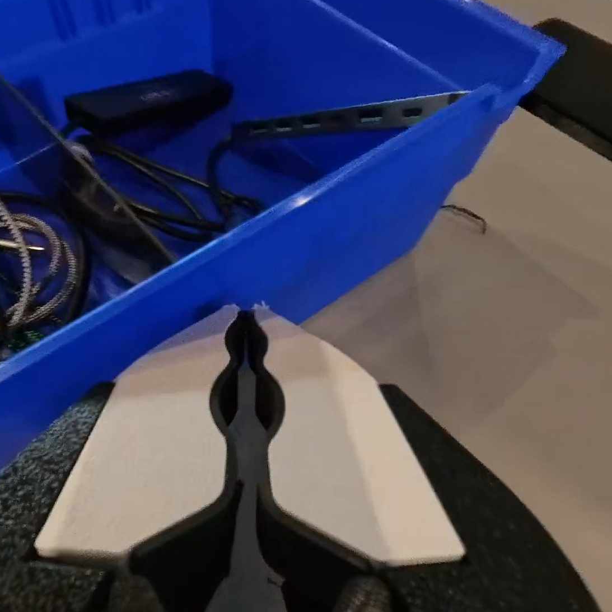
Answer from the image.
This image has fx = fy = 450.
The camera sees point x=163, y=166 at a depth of 0.247 m.
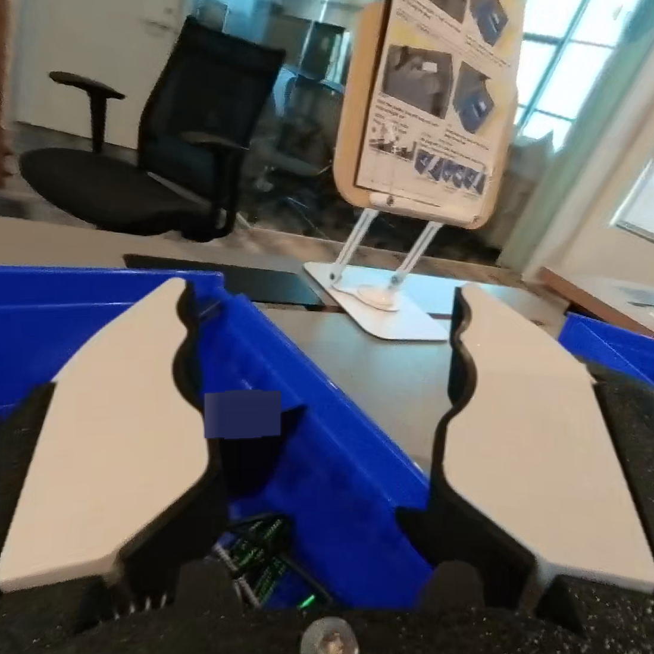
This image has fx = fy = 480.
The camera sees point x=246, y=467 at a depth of 0.316 m.
